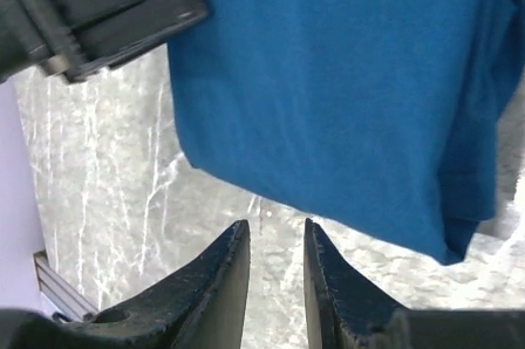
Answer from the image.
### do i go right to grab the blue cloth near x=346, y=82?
yes

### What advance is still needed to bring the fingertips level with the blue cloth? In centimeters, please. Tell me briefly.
Roughly 8.8 centimetres.

